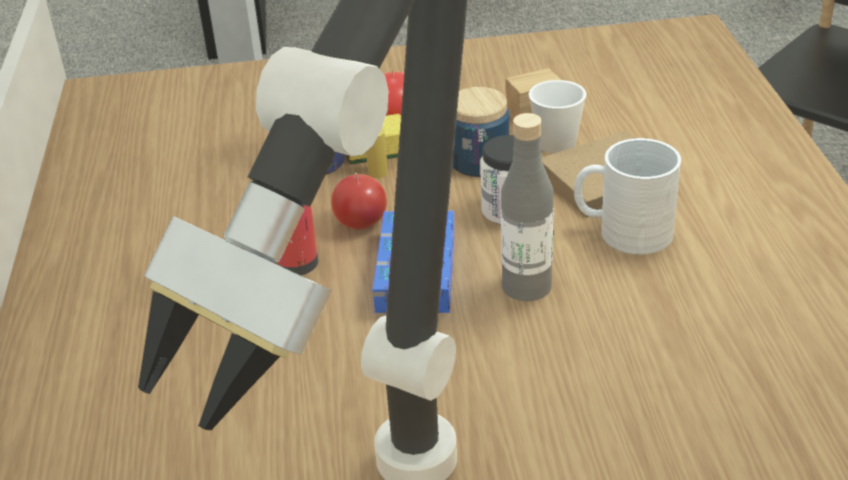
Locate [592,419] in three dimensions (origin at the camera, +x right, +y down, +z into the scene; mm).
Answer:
(177, 188, 1208)

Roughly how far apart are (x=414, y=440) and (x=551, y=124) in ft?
2.04

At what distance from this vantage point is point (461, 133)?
1.55 metres

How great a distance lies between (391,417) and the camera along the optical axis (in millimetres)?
1119

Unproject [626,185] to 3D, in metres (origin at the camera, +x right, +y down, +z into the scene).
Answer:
(0.243, -0.065, 1.380)

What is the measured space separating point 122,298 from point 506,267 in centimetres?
47.3

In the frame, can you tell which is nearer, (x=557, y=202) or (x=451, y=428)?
(x=451, y=428)

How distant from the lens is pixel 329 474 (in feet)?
3.82

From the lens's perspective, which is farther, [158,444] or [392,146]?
[392,146]

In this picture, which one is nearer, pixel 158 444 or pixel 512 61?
pixel 158 444

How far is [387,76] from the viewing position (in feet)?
5.51

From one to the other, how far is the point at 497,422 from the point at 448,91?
1.329 feet

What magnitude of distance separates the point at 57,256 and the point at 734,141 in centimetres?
94.1

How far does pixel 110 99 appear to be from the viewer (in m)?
1.83

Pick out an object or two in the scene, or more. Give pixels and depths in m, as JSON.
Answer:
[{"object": "cup", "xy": [558, 113], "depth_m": 1.580}, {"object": "jar", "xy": [478, 126], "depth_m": 1.541}]

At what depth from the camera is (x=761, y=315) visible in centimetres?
132.8

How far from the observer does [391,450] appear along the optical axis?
113.9 cm

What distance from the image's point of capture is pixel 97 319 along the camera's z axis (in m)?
1.38
